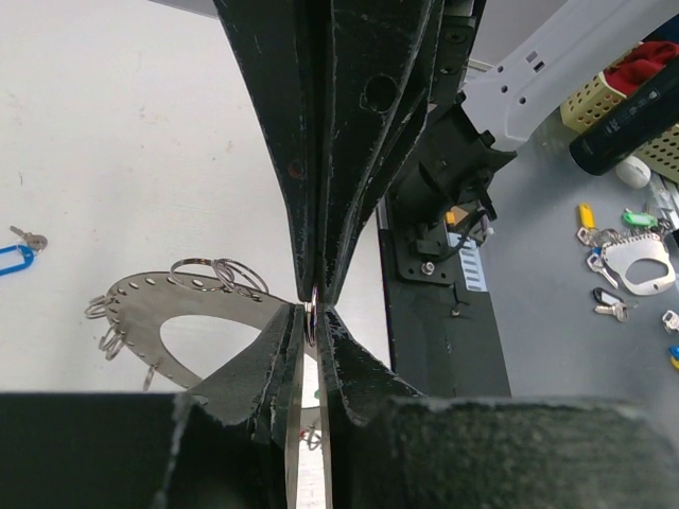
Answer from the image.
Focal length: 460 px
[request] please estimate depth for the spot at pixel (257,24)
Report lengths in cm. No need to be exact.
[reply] 11
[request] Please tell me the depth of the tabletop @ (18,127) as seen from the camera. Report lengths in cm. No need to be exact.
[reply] 41
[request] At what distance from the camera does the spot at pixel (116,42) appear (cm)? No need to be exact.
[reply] 50
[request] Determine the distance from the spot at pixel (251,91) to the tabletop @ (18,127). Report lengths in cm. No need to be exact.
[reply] 41
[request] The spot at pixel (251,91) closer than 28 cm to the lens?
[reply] Yes.
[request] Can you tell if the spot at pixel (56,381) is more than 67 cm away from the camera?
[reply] No.
